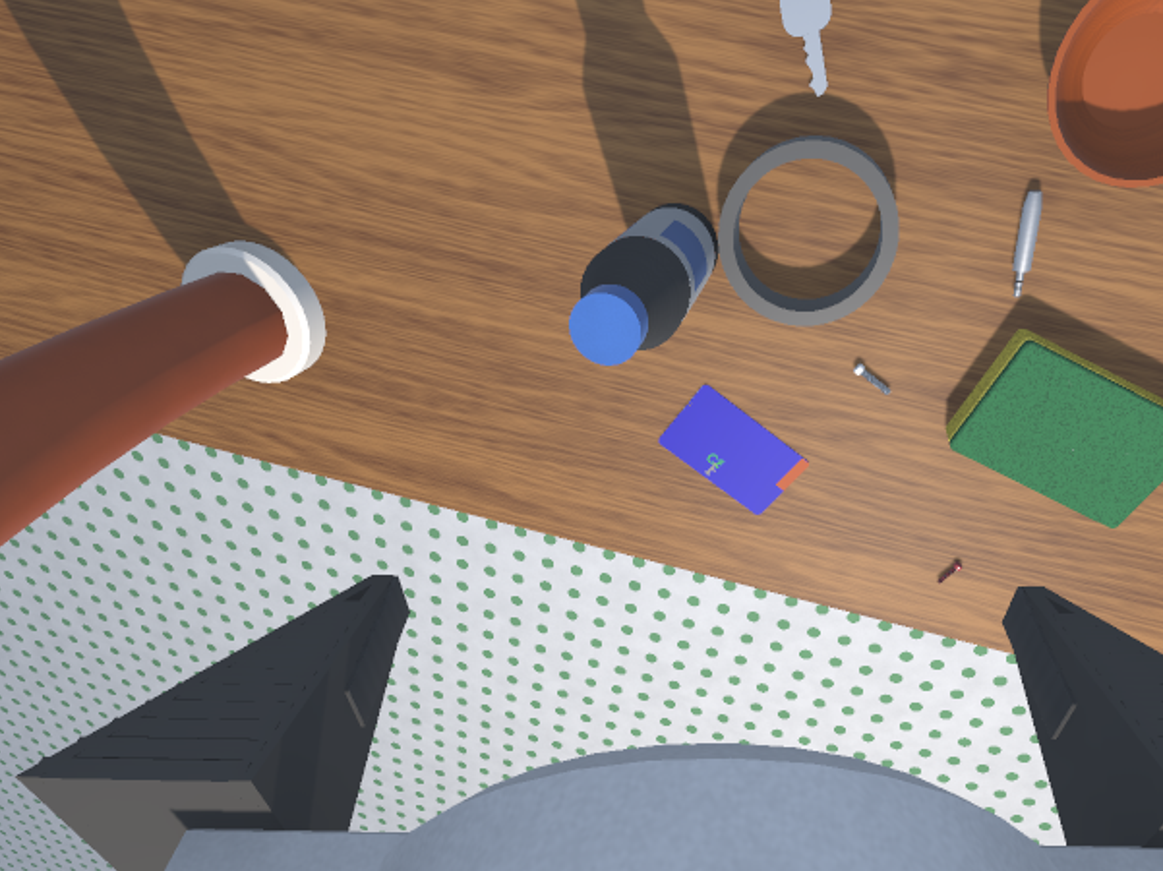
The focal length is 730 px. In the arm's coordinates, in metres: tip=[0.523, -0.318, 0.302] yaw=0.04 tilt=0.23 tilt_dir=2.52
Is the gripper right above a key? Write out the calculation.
Key: pixel (807, 20)
Going straight down, the gripper lands at: (803, 225)
Gap right in the image ≈ -0.007 m
Gap up in the image ≈ 0.093 m
Image right, in the arm's axes = (cos(yaw), sin(yaw)) = (cos(0.04), sin(0.04)) = (0.999, 0.040)
Image up, in the arm's axes = (-sin(yaw), cos(yaw)) = (-0.040, 0.999)
Move = gap right · image right + gap up · image up = -0.007 · (0.999, 0.040) + 0.093 · (-0.040, 0.999) = (-0.011, 0.093) m
Target = tip + move = (0.523, -0.318) + (-0.011, 0.093) = (0.512, -0.225) m
Length of the move = √((-0.011)² + 0.093²) = 0.094 m
Lined up (within 0.02 m)? 0.094 ≥ 0.02, so no
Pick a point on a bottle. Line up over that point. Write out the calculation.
Bottle: pixel (643, 283)
Going straight down, the gripper lands at: (803, 225)
Gap right in the image ≈ -0.060 m
Gap up in the image ≈ -0.003 m
Image right, in the arm's axes = (cos(yaw), sin(yaw)) = (cos(0.04), sin(0.04)) = (0.999, 0.040)
Image up, in the arm's axes = (-sin(yaw), cos(yaw)) = (-0.040, 0.999)
Move = gap right · image right + gap up · image up = -0.060 · (0.999, 0.040) + (-0.003) · (-0.040, 0.999) = (-0.060, -0.005) m
Target = tip + move = (0.523, -0.318) + (-0.060, -0.005) = (0.463, -0.323) m
Length of the move = √((-0.060)² + (-0.005)²) = 0.060 m
Lined up to begin with (within 0.02 m)? 0.060 ≥ 0.02, so no
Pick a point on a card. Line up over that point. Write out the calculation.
Card: pixel (732, 450)
Going straight down, the gripper lands at: (803, 225)
Gap right in the image ≈ -0.032 m
Gap up in the image ≈ -0.141 m
Image right, in the arm's axes = (cos(yaw), sin(yaw)) = (cos(0.04), sin(0.04)) = (0.999, 0.040)
Image up, in the arm's axes = (-sin(yaw), cos(yaw)) = (-0.040, 0.999)
Move = gap right · image right + gap up · image up = -0.032 · (0.999, 0.040) + (-0.141) · (-0.040, 0.999) = (-0.026, -0.142) m
Target = tip + move = (0.523, -0.318) + (-0.026, -0.142) = (0.497, -0.460) m
Length of the move = √((-0.026)² + (-0.142)²) = 0.144 m
Lined up to begin with (within 0.02 m)? 0.144 ≥ 0.02, so no
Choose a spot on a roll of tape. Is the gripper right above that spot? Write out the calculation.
Roll of tape: pixel (838, 299)
Going straight down, the gripper lands at: (803, 225)
Gap right in the image ≈ 0.023 m
Gap up in the image ≈ -0.034 m
Image right, in the arm's axes = (cos(yaw), sin(yaw)) = (cos(0.04), sin(0.04)) = (0.999, 0.040)
Image up, in the arm's axes = (-sin(yaw), cos(yaw)) = (-0.040, 0.999)
Move = gap right · image right + gap up · image up = 0.023 · (0.999, 0.040) + (-0.034) · (-0.040, 0.999) = (0.024, -0.033) m
Target = tip + move = (0.523, -0.318) + (0.024, -0.033) = (0.547, -0.351) m
Length of the move = √(0.024² + (-0.033)²) = 0.041 m
Lined up (within 0.02 m)? 0.041 ≥ 0.02, so no
